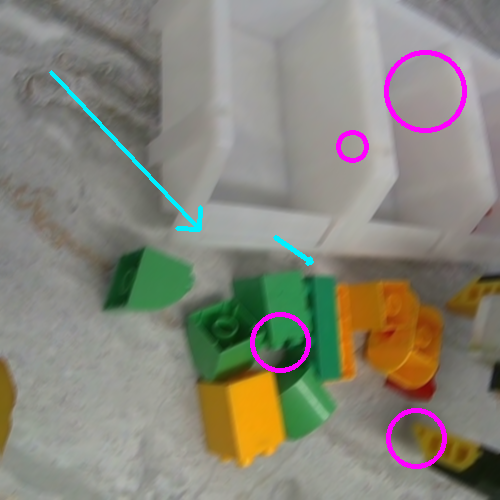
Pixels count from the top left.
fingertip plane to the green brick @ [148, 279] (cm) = 13
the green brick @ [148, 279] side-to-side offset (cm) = 5 left
